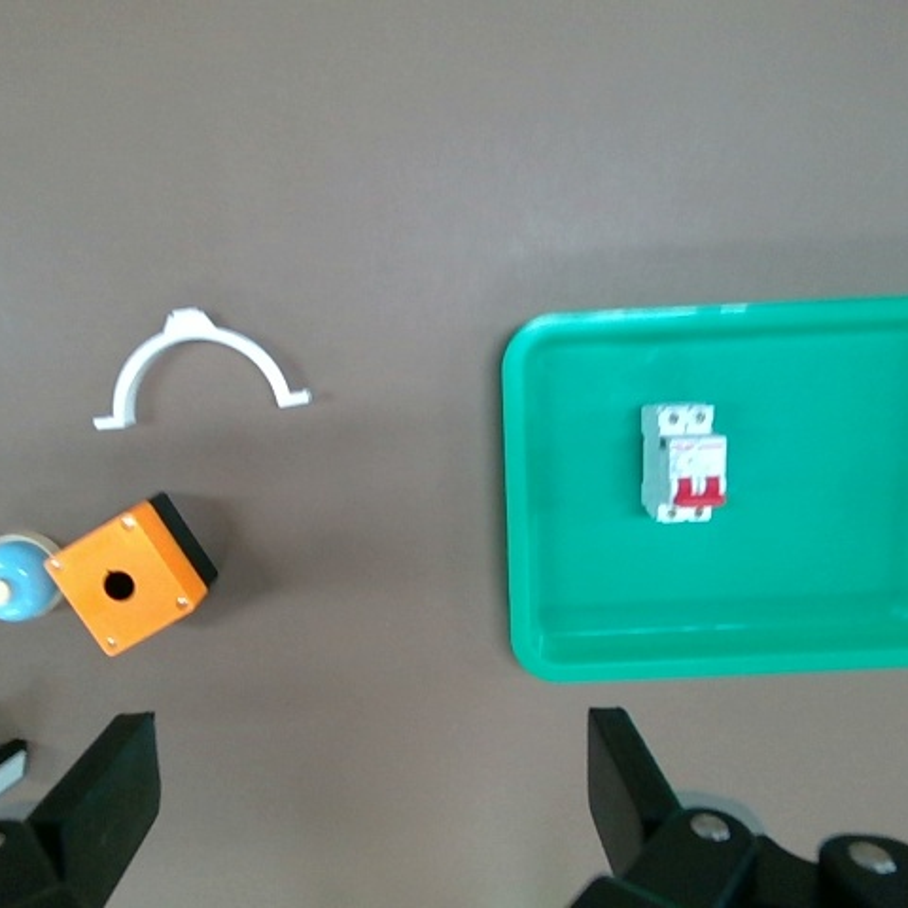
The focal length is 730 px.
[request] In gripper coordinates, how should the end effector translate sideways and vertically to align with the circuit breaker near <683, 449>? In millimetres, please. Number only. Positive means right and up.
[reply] [179, 30]
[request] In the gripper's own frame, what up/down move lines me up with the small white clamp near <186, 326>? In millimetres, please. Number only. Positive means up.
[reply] 109
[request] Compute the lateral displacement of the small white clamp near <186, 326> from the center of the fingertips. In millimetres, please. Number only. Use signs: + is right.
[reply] -145
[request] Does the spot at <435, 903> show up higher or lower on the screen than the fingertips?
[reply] lower
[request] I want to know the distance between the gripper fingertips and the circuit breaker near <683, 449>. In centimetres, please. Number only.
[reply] 35.1
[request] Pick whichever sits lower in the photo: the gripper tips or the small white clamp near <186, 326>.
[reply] the gripper tips
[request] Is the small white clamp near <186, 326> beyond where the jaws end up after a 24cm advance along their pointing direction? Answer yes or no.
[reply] yes
